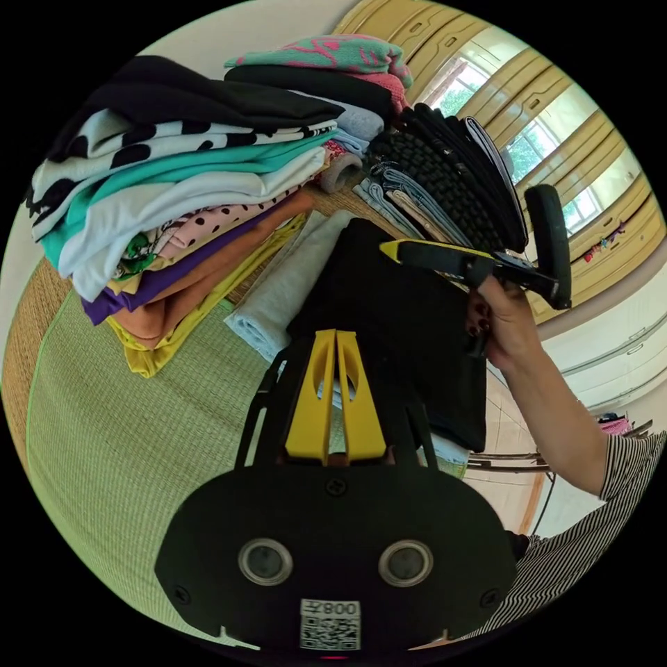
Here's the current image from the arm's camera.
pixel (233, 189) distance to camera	0.135 m
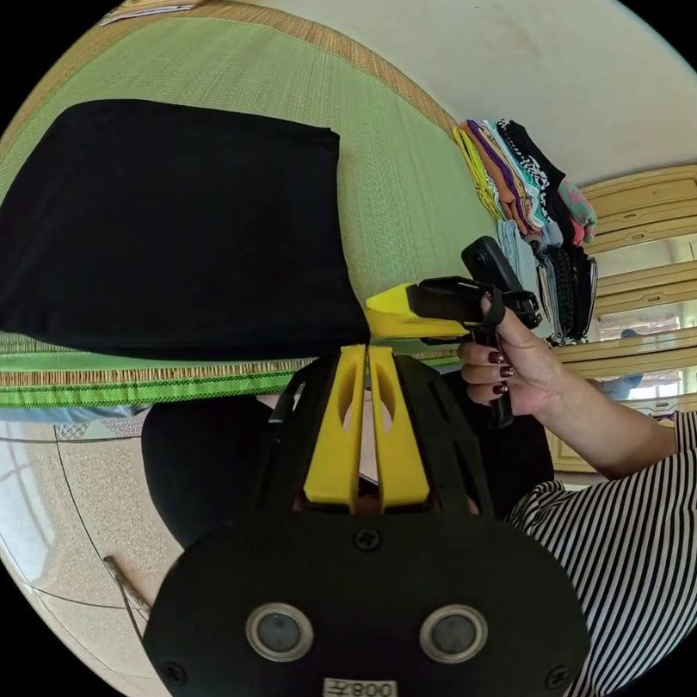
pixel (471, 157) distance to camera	0.785 m
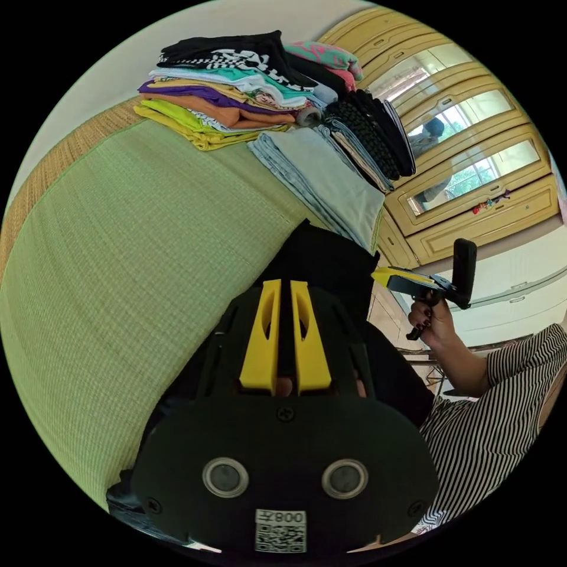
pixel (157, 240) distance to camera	0.250 m
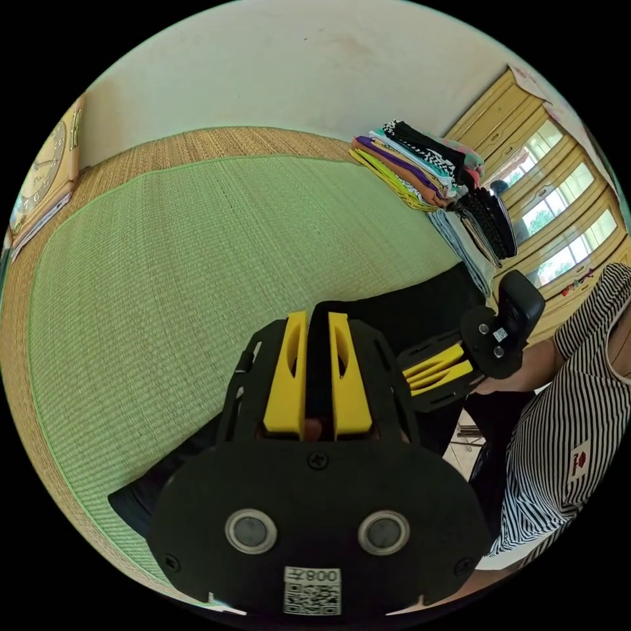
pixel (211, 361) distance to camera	0.225 m
